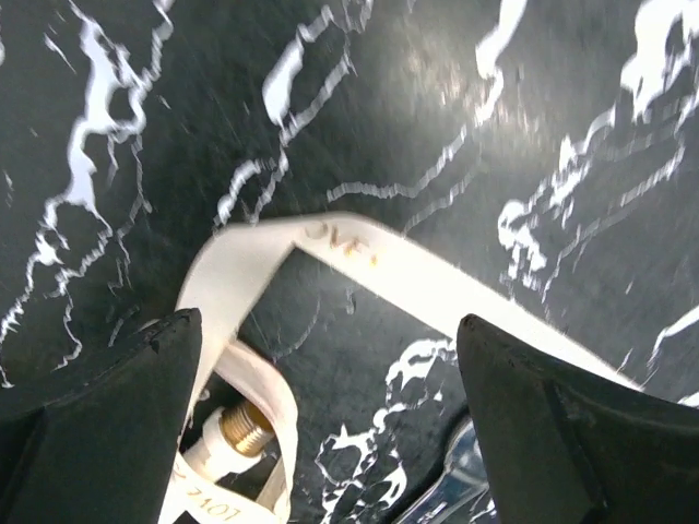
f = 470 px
The distance from the camera to point (434, 454) is 23.0 cm.
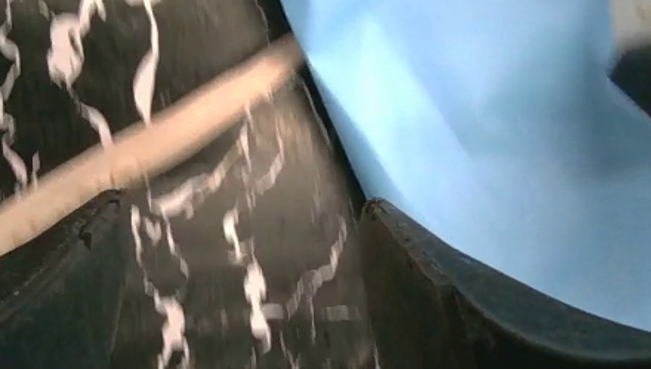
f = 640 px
The distance from the camera to point (460, 14) is 19.2 cm.
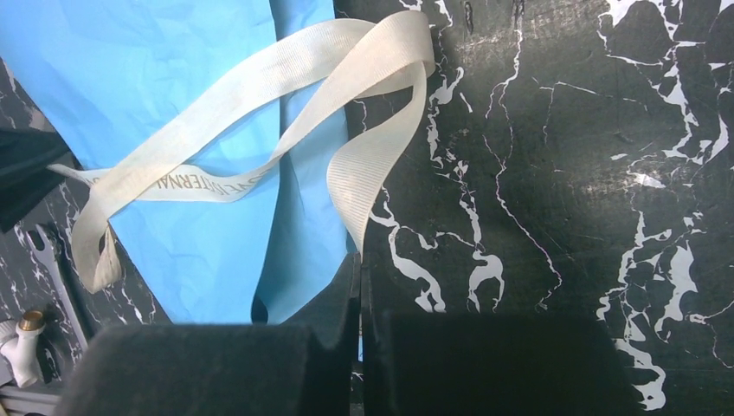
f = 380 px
The distance from the camera to point (438, 22) is 18.5 cm.
